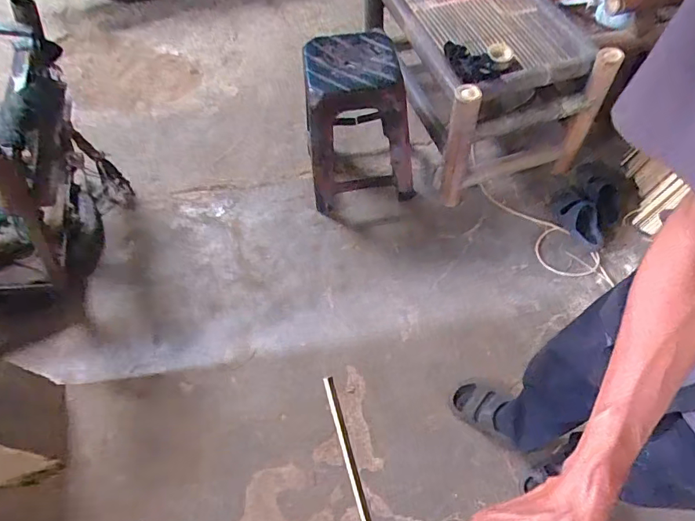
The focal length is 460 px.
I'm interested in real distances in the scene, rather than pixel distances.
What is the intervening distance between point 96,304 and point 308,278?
60.5 cm

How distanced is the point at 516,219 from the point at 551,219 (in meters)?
0.111

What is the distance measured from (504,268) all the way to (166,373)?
1017 millimetres

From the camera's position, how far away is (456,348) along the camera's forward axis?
128.3 cm

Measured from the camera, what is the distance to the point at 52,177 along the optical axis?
4.916 feet

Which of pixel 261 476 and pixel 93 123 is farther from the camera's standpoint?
pixel 93 123

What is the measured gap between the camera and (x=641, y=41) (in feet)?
4.393

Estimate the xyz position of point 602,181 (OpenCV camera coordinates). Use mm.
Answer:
(840, -261, 1428)

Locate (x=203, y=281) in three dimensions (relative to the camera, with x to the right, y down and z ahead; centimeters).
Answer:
(-42.8, 6.5, 145.5)

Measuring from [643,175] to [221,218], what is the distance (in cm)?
140.8

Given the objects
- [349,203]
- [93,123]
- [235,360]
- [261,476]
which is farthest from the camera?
[93,123]

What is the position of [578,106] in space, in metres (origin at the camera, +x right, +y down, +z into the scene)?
(0.679, -0.452, 1.280)

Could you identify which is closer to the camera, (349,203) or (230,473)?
(230,473)

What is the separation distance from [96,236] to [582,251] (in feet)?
5.001

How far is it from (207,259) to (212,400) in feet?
1.483

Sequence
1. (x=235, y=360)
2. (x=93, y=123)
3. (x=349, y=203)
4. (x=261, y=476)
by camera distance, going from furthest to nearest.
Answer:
1. (x=93, y=123)
2. (x=349, y=203)
3. (x=235, y=360)
4. (x=261, y=476)

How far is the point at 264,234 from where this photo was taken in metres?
1.525

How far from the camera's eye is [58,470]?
3.882 feet

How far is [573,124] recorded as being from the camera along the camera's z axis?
134.2 cm

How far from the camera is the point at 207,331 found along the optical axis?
136.8 cm

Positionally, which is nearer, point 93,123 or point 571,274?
point 571,274

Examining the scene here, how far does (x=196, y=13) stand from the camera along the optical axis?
219.2 cm

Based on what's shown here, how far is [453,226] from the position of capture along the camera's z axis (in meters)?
1.478
